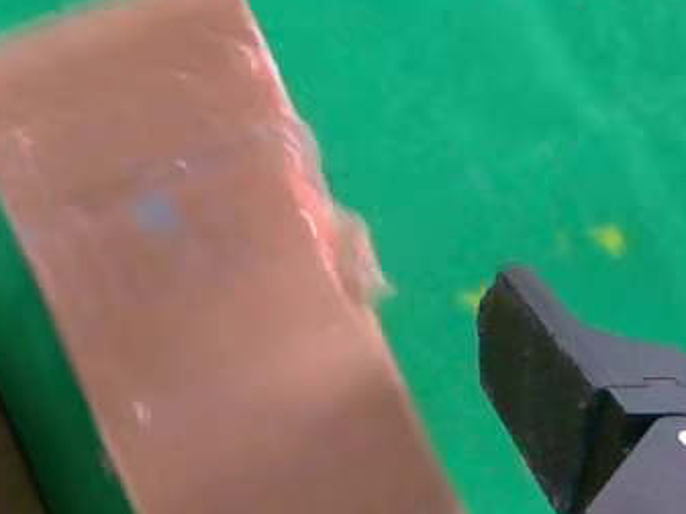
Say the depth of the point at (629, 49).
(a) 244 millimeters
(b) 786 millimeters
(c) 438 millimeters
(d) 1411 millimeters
(c)

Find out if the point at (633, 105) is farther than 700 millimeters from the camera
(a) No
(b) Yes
(a)

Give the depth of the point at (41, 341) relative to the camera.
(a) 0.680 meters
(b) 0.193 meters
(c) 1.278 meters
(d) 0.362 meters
(d)

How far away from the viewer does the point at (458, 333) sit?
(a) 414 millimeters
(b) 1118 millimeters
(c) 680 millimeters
(a)

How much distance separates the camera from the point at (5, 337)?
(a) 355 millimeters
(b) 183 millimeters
(a)

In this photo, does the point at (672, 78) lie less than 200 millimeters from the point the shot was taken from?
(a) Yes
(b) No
(b)

